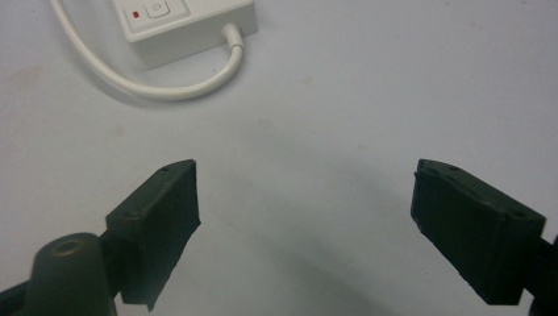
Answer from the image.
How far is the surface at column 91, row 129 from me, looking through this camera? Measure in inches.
I'd say 6.7 inches.
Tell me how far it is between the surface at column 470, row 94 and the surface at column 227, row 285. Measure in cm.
They're about 18.3 centimetres apart.
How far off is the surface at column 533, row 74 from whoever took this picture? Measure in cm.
18.8 centimetres or so.
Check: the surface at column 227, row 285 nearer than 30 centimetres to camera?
yes
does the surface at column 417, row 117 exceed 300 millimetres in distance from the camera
no
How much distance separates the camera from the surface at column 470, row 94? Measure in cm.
Close to 18.1 centimetres.
